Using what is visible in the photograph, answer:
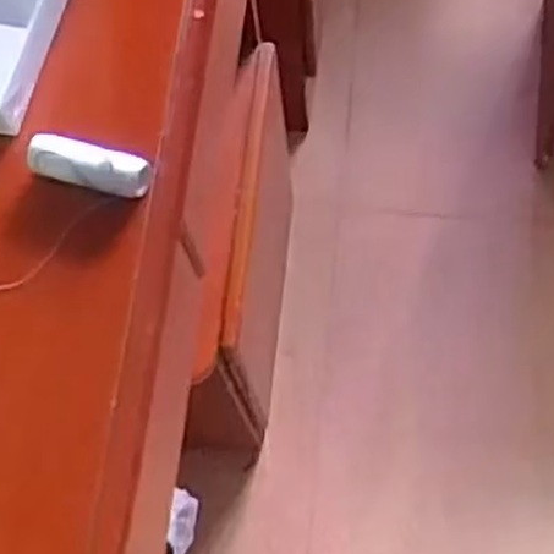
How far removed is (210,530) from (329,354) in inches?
11.16

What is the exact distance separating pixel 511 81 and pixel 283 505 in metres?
0.837

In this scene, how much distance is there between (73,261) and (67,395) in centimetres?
6.7

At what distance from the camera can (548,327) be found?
1348 mm

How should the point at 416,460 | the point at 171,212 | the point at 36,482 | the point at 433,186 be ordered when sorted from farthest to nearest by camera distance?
the point at 433,186
the point at 416,460
the point at 171,212
the point at 36,482

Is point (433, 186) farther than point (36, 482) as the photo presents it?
Yes

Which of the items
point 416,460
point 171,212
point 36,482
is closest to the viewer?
point 36,482

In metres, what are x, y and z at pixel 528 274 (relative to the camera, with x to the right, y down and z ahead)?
(0.395, -0.004, 1.315)

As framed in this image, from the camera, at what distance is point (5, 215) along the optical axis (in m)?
0.435

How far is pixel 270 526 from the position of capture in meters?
1.147

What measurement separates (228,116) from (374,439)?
51.9 centimetres

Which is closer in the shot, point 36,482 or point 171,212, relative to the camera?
point 36,482

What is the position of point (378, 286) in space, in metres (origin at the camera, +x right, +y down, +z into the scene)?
(0.152, 0.015, 1.263)

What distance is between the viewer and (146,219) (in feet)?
1.410

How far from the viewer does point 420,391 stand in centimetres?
118.8

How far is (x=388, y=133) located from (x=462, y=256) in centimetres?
23.1

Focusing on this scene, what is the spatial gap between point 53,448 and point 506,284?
3.342 feet

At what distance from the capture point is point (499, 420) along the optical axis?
119.0cm

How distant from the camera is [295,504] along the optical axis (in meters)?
1.150

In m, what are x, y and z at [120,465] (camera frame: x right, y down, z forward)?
(-0.069, 0.084, 0.390)

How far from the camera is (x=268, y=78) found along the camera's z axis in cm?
88.8

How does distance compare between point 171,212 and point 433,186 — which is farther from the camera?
point 433,186

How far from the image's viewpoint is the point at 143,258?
0.424m
